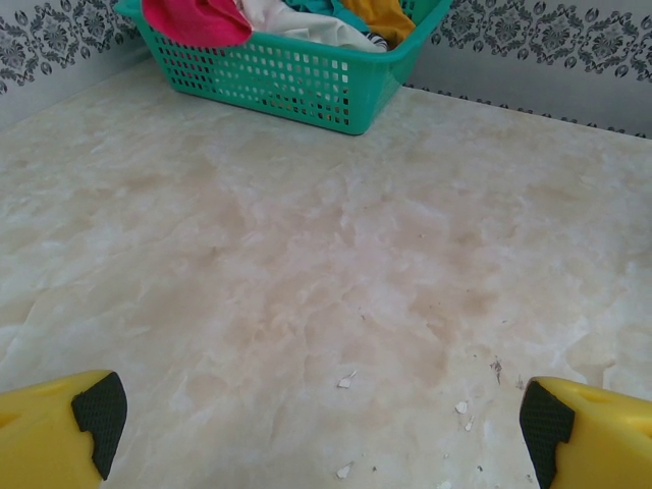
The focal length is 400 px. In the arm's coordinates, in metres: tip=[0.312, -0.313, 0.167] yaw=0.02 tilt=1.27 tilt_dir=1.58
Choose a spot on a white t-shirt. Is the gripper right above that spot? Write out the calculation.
White t-shirt: at (295, 29)
Spot straight below the gripper: below the picture
Gap right in the picture ≈ -0.026 m
Gap up in the picture ≈ 0.394 m
Picture right, in the arm's axes = (cos(yaw), sin(yaw)) = (cos(0.02), sin(0.02)) = (1.000, 0.020)
Picture up, in the arm's axes = (-sin(yaw), cos(yaw)) = (-0.020, 1.000)
Move = gap right · picture right + gap up · picture up = -0.026 · (1.000, 0.020) + 0.394 · (-0.020, 1.000) = (-0.034, 0.393) m
Target = tip + move = (0.312, -0.313) + (-0.034, 0.393) = (0.278, 0.080) m
Length of the move = √((-0.034)² + 0.393²) = 0.394 m
Lined up (within 0.02 m)? 0.394 ≥ 0.02, so no
